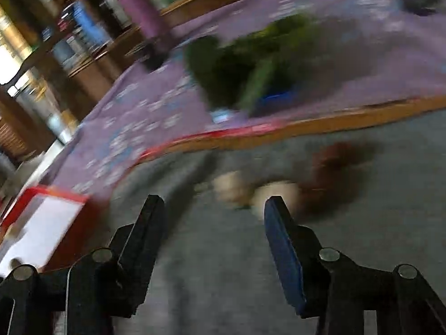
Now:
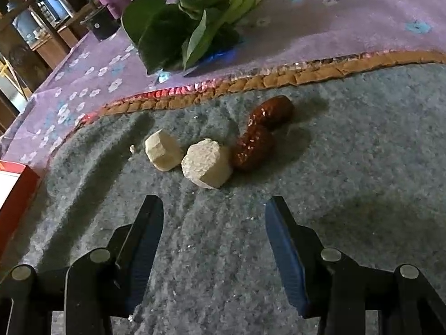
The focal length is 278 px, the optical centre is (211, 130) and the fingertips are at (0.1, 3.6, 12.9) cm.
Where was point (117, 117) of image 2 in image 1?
[183, 155]
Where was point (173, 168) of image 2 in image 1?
[243, 205]
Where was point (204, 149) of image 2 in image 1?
[276, 189]
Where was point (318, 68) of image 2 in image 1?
[372, 113]
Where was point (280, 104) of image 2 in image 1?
[340, 148]
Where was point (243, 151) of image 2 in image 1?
[310, 191]
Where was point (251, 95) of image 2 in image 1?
[312, 138]
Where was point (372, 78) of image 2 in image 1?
[420, 122]
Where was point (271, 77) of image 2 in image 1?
[330, 122]
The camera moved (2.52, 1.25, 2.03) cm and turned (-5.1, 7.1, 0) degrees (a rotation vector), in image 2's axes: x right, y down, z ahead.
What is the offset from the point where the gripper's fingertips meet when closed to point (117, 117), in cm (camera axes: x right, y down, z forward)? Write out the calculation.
Match in image 1: (183, 155)
Lens distortion: too large to triangulate
Depth ≈ 24.9 cm
Right of the camera ≈ -8.8 cm
Down from the camera ≈ -1.2 cm
From the fingertips = (right, down, depth) - fingertips = (-8.8, -1.2, 24.9) - (0.1, 3.6, 12.9) = (-8.9, -4.8, 12.0) cm
Between the fingers? no
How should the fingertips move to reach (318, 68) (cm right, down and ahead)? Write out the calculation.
Match in image 1: (372, 113)
Lens distortion: too large to triangulate
Depth ≈ 17.7 cm
Right of the camera ≈ 7.4 cm
Down from the camera ≈ -4.3 cm
From the fingertips = (right, down, depth) - fingertips = (7.4, -4.3, 17.7) - (0.1, 3.6, 12.9) = (7.3, -7.9, 4.8) cm
Between the fingers? no
